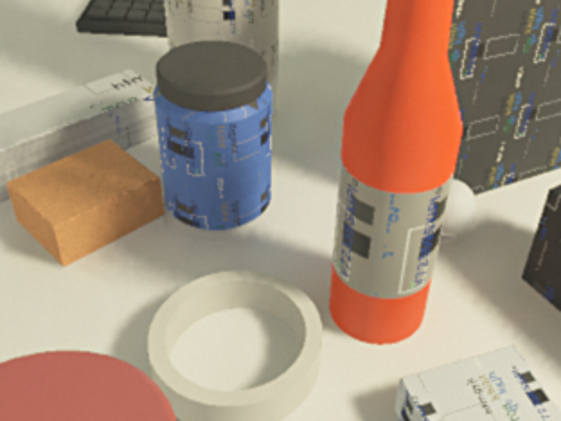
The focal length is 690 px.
The direct distance between the surface at (418, 333) and the surface at (268, 155) works out to 15.3cm.
The direct distance between the surface at (416, 175) and the surface at (403, 385) works out to 11.0cm.
The direct distance between the surface at (162, 396) and the surface at (256, 8) works out to 35.9cm.
The depth of the surface at (256, 8) minus the depth of the surface at (416, 175) comes out to 18.2cm.
The picture puts the surface at (403, 385) at a depth of 35.6cm.
As for the surface at (268, 155) and the surface at (162, 396), the farther away is the surface at (268, 155).
Looking through the camera, the surface at (418, 333) is about 41.7cm away.
